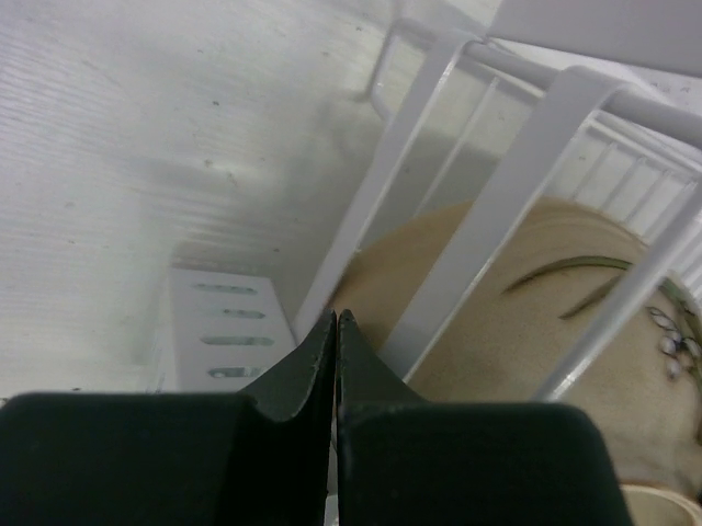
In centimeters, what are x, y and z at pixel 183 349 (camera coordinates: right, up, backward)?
(-6.4, -3.0, -15.7)

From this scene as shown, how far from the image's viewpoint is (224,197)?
0.187 metres

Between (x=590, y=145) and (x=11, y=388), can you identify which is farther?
(x=590, y=145)

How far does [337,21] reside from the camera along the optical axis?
6.29 inches

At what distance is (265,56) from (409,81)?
6.2 centimetres

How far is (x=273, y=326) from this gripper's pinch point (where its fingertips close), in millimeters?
48

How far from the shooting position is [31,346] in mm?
197

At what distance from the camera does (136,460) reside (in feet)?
0.102

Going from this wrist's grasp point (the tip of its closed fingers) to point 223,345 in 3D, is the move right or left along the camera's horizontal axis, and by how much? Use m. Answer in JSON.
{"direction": "left", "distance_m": 0.044}

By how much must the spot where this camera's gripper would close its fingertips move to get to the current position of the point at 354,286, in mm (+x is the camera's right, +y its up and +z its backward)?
(7, 17, -14)

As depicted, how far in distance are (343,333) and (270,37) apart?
112mm

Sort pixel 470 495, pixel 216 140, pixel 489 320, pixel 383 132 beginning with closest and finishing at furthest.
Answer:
pixel 470 495
pixel 489 320
pixel 216 140
pixel 383 132

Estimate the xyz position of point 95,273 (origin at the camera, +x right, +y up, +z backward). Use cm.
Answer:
(-11.6, -0.3, -18.7)

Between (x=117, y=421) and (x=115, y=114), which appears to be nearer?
(x=117, y=421)

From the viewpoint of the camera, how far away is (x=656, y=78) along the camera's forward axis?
0.232 metres

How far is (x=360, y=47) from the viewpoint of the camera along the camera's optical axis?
16.9cm

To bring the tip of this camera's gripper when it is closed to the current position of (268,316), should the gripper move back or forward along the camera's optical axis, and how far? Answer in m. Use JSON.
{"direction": "forward", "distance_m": 0.043}

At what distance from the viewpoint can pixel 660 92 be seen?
239mm

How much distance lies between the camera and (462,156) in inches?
8.58

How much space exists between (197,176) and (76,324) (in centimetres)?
9.5

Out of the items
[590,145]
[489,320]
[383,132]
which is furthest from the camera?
[590,145]

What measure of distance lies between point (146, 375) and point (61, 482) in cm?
22.6

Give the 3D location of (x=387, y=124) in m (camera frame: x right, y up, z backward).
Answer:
(0.013, 0.062, -0.188)

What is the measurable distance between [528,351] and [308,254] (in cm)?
12.3

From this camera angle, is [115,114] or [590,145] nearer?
[115,114]

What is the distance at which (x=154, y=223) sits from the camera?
0.599 ft

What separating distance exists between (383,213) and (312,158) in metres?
0.050
